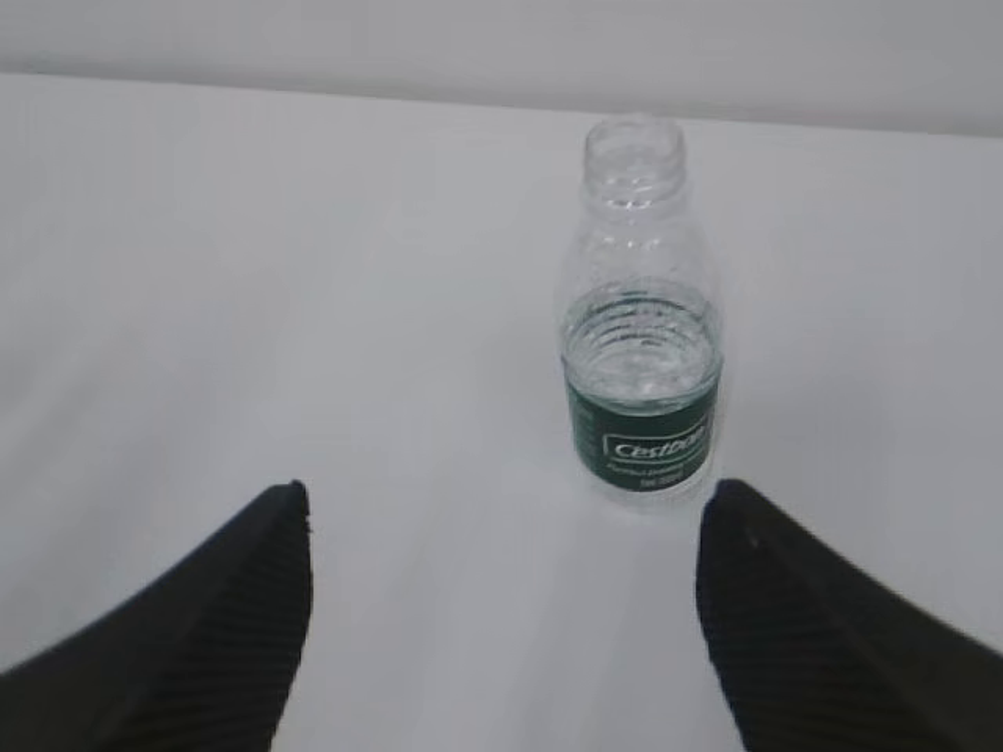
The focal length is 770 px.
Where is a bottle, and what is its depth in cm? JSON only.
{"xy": [644, 351], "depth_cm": 26.3}
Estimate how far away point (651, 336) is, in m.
0.261
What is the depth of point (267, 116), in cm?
59.7
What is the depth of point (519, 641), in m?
0.307
